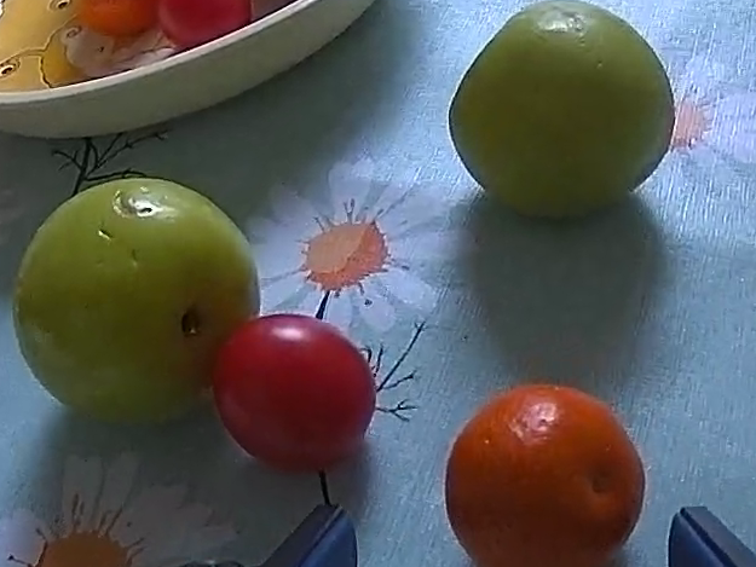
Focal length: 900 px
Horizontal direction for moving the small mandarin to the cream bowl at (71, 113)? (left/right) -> Left.
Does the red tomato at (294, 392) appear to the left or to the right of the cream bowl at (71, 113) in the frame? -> Right.
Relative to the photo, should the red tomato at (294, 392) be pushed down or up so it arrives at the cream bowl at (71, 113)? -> Up.
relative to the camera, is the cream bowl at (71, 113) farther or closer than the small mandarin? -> Farther.
